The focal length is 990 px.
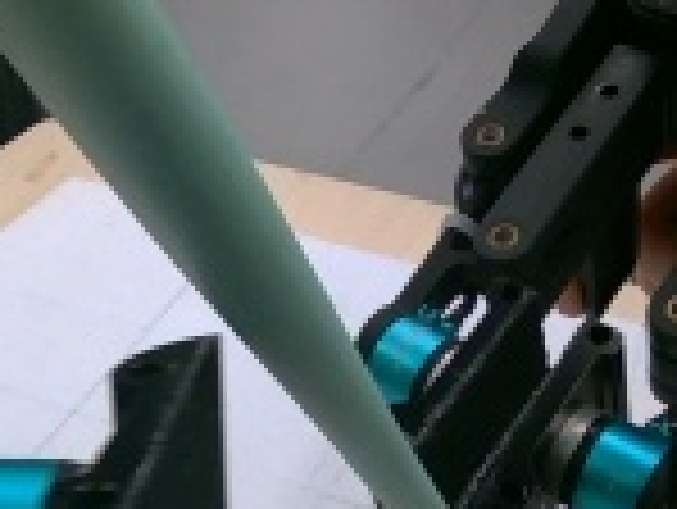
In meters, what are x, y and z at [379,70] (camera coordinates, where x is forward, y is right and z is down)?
(2.317, 0.095, -0.415)

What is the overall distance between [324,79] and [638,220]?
210.8 cm

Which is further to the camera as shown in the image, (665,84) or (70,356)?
(70,356)

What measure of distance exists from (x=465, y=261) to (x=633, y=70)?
45 millimetres

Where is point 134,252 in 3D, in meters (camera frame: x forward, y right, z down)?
(0.596, -0.122, 0.000)

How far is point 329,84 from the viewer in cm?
224.5

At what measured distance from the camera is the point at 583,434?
5.44 inches

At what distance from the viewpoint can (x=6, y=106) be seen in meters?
1.42

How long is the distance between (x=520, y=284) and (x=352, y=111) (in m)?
2.01

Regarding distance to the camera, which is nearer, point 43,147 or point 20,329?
point 20,329

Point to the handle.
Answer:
(143, 115)

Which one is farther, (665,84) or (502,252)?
(665,84)

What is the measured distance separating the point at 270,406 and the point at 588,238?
33.9 cm

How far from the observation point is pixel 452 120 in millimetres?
2136

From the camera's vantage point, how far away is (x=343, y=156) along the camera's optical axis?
6.499 ft

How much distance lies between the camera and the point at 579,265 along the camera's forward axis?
0.553 feet

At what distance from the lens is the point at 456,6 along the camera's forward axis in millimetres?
2684

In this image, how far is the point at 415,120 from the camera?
2.13 metres
